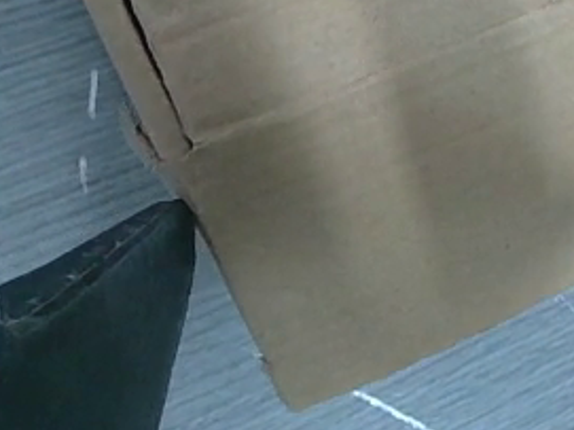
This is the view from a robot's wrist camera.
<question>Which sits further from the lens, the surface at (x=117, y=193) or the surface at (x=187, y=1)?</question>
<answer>surface at (x=117, y=193)</answer>
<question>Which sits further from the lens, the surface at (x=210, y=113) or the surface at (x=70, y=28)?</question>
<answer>surface at (x=70, y=28)</answer>
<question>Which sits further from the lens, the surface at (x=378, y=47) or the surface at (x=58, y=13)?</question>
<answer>surface at (x=58, y=13)</answer>
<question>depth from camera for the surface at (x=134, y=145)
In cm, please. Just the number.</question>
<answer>19.6</answer>
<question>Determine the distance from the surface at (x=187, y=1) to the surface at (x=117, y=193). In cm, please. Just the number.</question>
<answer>7.9</answer>
